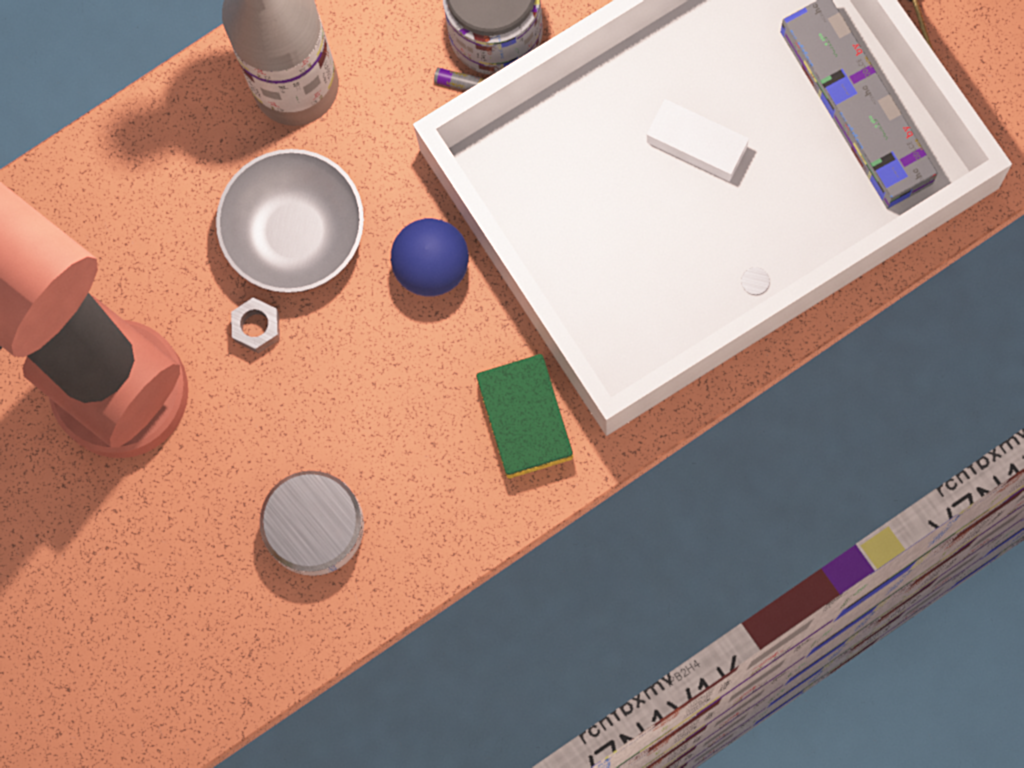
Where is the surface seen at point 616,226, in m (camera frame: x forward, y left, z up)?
(2.250, -0.090, 0.135)

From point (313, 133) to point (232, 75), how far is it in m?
0.09

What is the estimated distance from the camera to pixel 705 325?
223.0 cm

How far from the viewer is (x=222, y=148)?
89.75 inches

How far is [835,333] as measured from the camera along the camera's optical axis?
2228 mm

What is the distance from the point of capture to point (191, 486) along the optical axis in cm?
222.1

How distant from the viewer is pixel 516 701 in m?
2.97

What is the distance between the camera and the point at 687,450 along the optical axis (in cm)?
302.2

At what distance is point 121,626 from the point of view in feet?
7.22

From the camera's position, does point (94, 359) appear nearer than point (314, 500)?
Yes

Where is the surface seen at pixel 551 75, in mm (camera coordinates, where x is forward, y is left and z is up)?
(2253, -34, 266)

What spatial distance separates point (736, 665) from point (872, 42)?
855 mm

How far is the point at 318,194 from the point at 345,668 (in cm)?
40.9

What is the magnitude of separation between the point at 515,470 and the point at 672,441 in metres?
0.14

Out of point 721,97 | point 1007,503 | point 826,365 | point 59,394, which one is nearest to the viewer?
point 1007,503

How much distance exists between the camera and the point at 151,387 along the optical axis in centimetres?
212.1

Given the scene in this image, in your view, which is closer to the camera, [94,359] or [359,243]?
[94,359]
